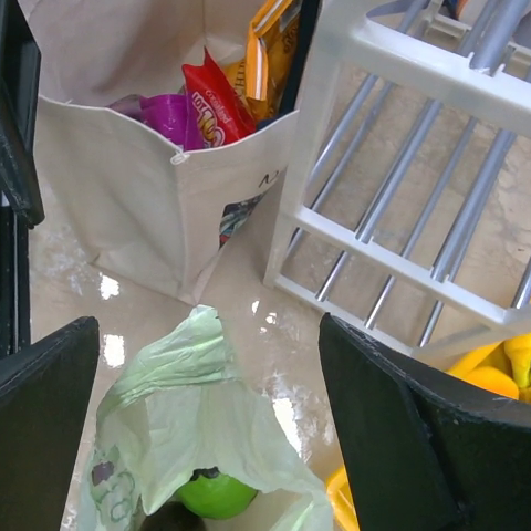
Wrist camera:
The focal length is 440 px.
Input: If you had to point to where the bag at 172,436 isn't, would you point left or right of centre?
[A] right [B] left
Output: [A]
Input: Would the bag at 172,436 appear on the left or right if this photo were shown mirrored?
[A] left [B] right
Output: [B]
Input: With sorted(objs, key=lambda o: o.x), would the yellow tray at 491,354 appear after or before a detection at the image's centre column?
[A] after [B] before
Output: [A]
